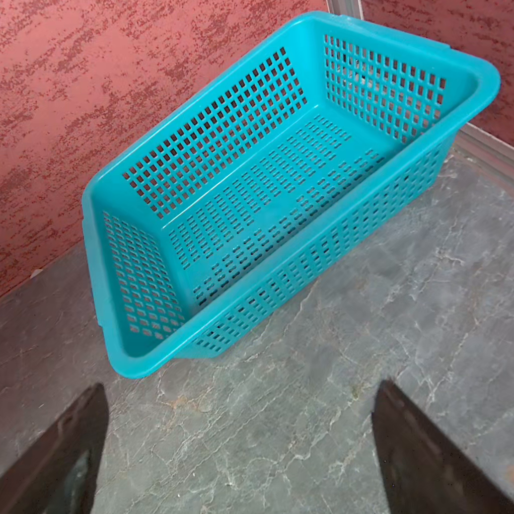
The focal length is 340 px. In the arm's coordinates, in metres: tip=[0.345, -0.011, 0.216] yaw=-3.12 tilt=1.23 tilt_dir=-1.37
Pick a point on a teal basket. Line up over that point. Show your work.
Teal basket: pixel (299, 151)
Going straight down, the gripper lands at: (369, 485)
Error right in the picture ≈ -0.006 m
Error up in the picture ≈ 0.325 m
Picture right, in the arm's axes = (cos(yaw), sin(yaw)) = (cos(-3.12), sin(-3.12)) = (-1.000, -0.022)
Picture up, in the arm's axes = (-sin(yaw), cos(yaw)) = (0.022, -1.000)
Move = error right × picture right + error up × picture up = -0.006 × (-1.000, -0.022) + 0.325 × (0.022, -1.000) = (0.013, -0.325) m
Goal = tip + move = (0.345, -0.011) + (0.013, -0.325) = (0.358, -0.336) m
Length of the move = √(0.013² + (-0.325)²) = 0.325 m
Lined up already (within 0.02 m)? 0.325 ≥ 0.02, so no
